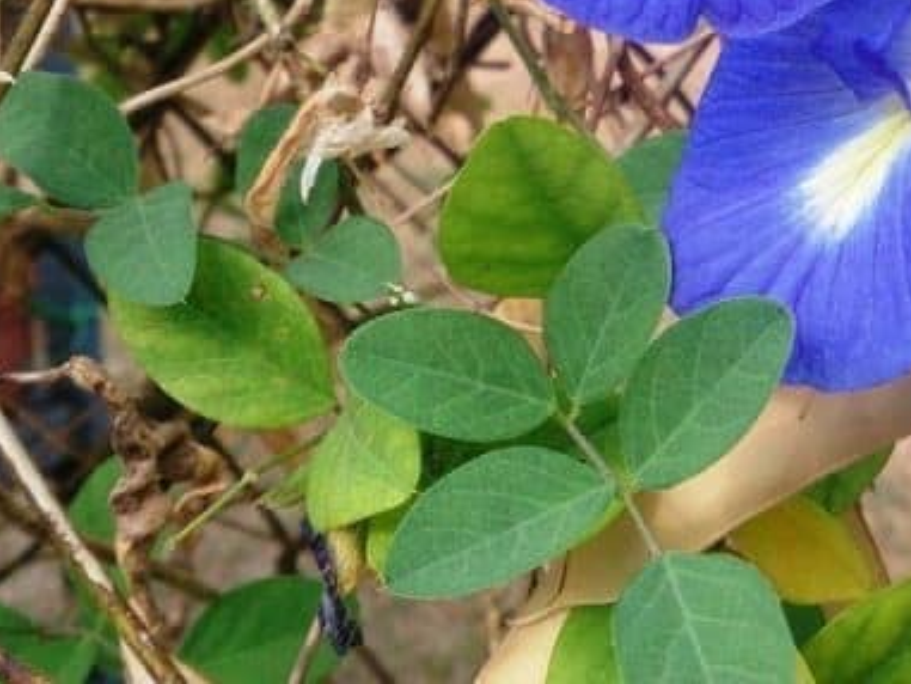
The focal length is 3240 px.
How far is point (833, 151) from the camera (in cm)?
26.9
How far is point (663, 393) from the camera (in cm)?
26.1
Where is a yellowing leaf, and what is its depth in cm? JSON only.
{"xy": [809, 553], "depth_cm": 29.7}
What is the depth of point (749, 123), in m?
0.27
